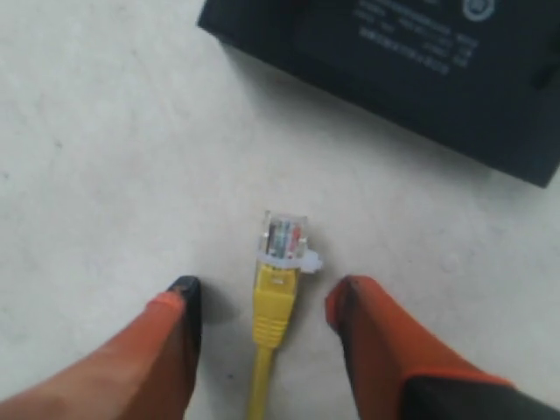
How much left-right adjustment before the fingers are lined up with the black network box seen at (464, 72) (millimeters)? Right by 39 millimeters
